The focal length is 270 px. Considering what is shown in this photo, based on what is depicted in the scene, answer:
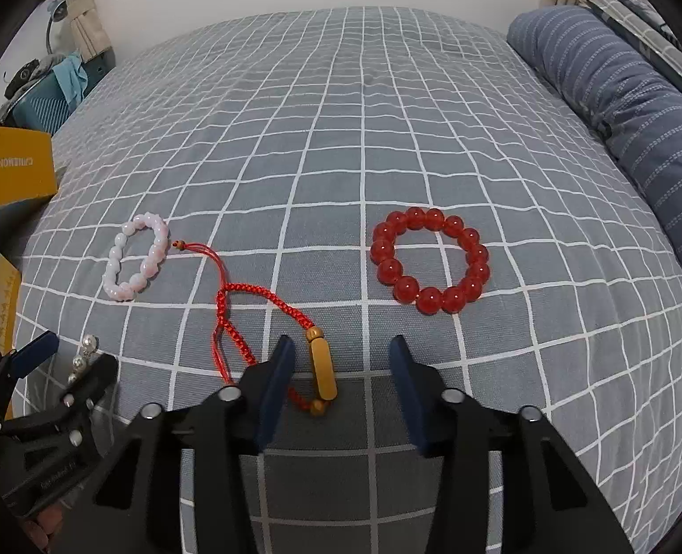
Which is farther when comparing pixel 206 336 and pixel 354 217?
pixel 354 217

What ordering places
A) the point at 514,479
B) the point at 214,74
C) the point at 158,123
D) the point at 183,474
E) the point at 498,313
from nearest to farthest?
the point at 514,479 → the point at 183,474 → the point at 498,313 → the point at 158,123 → the point at 214,74

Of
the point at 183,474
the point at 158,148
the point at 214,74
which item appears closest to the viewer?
the point at 183,474

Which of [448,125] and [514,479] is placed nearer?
[514,479]

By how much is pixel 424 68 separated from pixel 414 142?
0.288 m

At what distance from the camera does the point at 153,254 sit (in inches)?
5.84

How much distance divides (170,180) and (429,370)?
25.2cm

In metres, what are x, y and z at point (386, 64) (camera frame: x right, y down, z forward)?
(0.077, -0.366, 0.361)

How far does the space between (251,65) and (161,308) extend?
0.487 m

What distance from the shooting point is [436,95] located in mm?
299

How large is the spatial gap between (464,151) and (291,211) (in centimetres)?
17.2

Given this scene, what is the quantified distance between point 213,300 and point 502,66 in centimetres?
73.9

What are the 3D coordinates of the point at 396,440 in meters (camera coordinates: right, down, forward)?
(0.024, 0.073, 0.104)

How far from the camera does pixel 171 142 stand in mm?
243

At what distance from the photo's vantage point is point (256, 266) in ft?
0.501

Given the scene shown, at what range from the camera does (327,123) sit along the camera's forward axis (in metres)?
0.245

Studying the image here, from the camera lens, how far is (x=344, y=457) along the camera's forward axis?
10.0 centimetres

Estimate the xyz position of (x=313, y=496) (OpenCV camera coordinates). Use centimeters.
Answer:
(-1.2, 9.6, 9.1)

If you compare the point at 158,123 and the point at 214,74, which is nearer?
the point at 158,123

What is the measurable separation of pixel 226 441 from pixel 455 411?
0.206 ft

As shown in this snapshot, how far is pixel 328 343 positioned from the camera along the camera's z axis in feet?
0.422

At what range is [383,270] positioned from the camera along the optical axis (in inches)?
5.66

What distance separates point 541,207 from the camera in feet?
0.583
